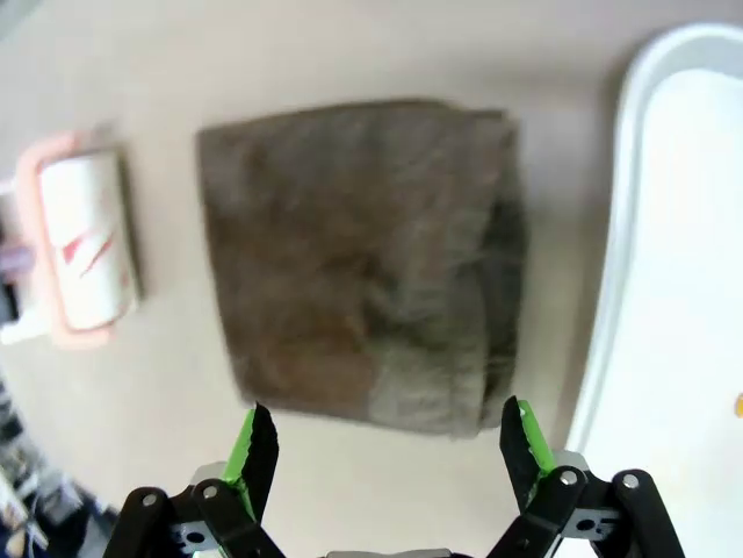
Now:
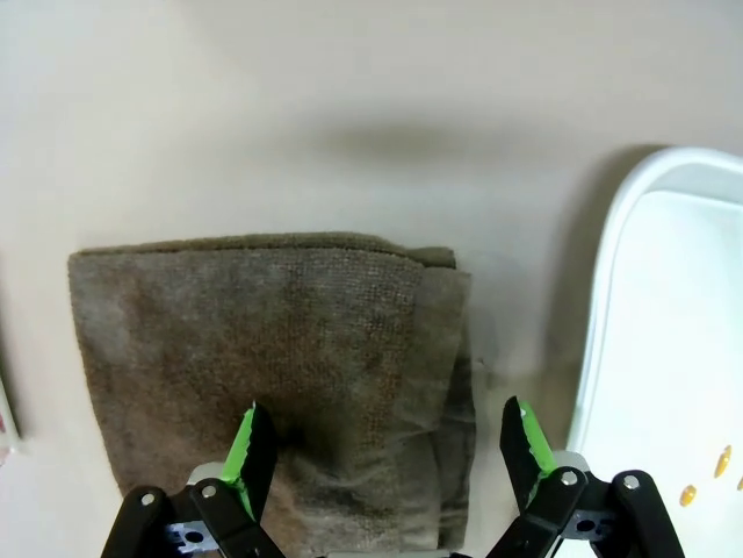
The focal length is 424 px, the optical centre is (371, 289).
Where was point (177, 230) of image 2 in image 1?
[282, 106]
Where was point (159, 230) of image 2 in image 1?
[269, 107]
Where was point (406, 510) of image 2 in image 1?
[458, 348]
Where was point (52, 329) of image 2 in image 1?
[179, 195]
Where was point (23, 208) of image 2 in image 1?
[156, 103]
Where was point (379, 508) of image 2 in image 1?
[434, 342]
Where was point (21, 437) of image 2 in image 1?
[143, 295]
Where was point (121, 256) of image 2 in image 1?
[237, 127]
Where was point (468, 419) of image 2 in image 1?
[517, 264]
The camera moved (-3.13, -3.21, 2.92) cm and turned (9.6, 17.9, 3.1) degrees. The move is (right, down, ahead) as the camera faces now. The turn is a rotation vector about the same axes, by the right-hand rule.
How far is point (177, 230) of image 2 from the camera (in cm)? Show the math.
Match in image 1: (282, 106)
Lens distortion: too large to triangulate
Depth: about 15.4 cm
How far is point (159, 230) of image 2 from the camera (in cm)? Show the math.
Match in image 1: (269, 107)
Lens distortion: too large to triangulate
Depth: about 15.4 cm
